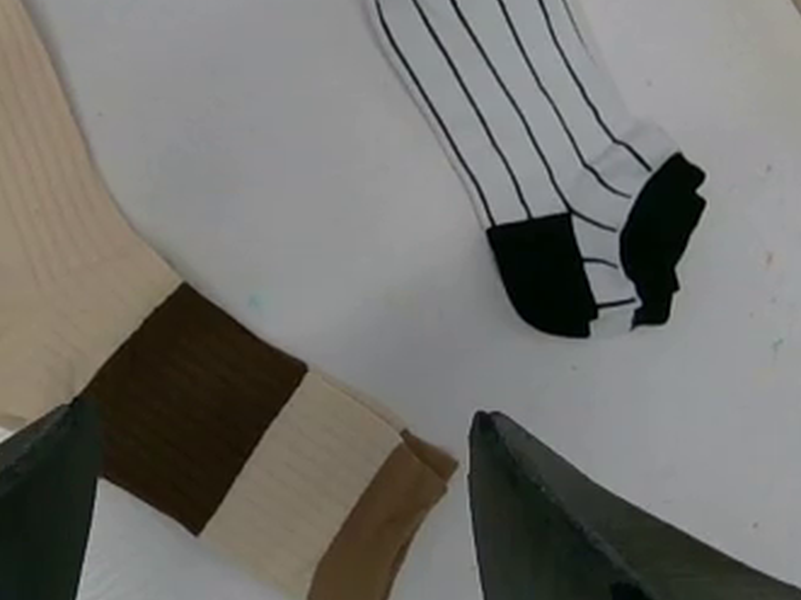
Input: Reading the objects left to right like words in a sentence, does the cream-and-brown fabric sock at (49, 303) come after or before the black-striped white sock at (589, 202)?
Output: before
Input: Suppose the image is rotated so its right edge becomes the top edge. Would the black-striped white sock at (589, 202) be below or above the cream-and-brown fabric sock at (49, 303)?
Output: above
